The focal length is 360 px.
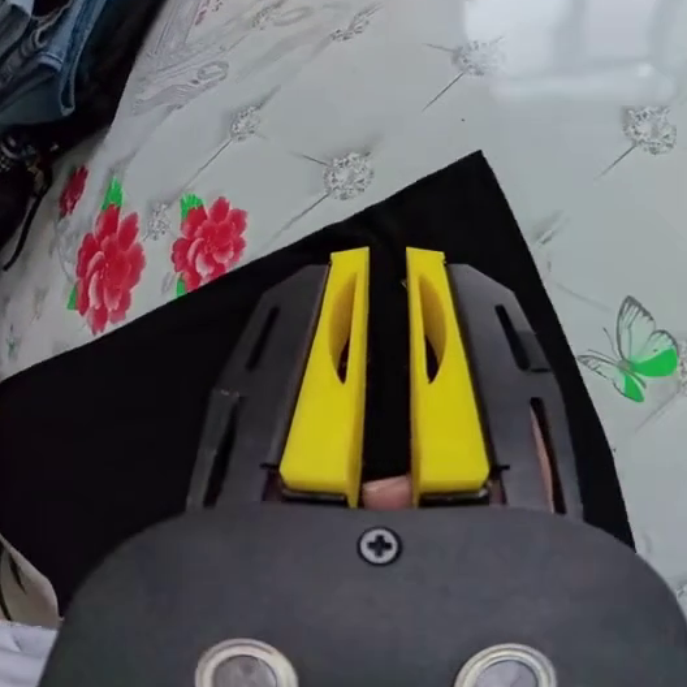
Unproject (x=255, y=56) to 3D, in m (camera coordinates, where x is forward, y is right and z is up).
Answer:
(0.334, -0.112, 0.331)

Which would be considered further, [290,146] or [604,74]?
[290,146]

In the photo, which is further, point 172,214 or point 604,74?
point 172,214

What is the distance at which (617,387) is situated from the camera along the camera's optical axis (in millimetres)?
196

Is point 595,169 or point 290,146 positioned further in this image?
point 290,146

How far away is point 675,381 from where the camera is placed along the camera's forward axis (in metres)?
0.178

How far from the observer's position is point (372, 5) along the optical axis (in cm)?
26.9

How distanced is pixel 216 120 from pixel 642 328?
1.495 feet

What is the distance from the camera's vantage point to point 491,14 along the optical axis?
0.719 ft

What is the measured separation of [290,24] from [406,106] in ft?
0.717

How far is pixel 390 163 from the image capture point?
26.2 cm

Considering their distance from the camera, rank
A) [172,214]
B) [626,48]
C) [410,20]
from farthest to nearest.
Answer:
1. [172,214]
2. [410,20]
3. [626,48]

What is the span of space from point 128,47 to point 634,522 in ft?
2.957

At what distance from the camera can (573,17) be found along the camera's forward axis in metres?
0.187

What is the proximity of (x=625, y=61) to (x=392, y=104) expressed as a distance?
20.8 cm

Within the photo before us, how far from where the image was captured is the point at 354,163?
0.906 feet

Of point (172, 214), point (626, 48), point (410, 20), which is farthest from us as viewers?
point (172, 214)

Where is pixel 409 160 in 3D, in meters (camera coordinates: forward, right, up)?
(0.256, 0.051, 0.141)

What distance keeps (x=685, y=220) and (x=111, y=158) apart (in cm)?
70.1

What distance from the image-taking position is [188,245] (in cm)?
35.8

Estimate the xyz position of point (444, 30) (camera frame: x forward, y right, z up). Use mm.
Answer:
(239, 91, 278)

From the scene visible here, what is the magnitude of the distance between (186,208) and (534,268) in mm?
349

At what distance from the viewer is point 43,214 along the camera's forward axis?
0.570 metres
